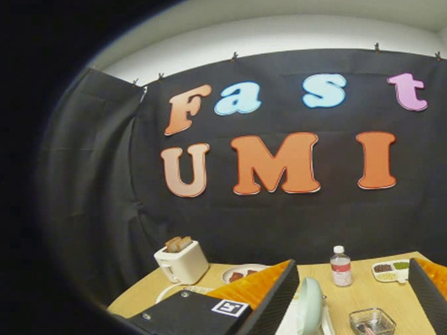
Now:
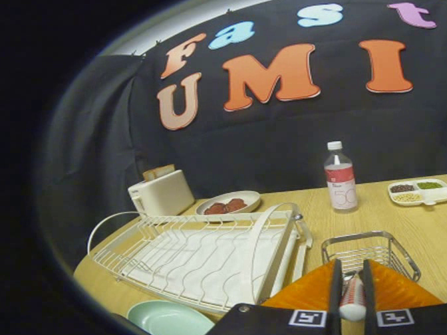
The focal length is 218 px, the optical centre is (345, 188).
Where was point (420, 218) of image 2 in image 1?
[395, 290]
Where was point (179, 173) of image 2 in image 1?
[196, 244]
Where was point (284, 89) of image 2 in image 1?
[289, 181]
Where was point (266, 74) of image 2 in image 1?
[273, 163]
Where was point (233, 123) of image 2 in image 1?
[242, 205]
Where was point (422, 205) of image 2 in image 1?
[396, 282]
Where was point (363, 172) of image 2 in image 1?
[351, 251]
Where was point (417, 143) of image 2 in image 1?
[395, 228]
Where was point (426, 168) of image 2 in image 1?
[400, 247]
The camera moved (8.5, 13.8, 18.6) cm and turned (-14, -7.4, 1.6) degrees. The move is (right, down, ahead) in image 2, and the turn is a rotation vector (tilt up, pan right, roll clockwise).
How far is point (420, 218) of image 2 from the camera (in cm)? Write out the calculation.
In image 1: (395, 290)
Lens distortion: too large to triangulate
Depth by eye ≈ 42.9 cm
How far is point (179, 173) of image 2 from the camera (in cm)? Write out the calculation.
In image 1: (196, 244)
Lens distortion: too large to triangulate
Depth by eye ≈ 55.9 cm
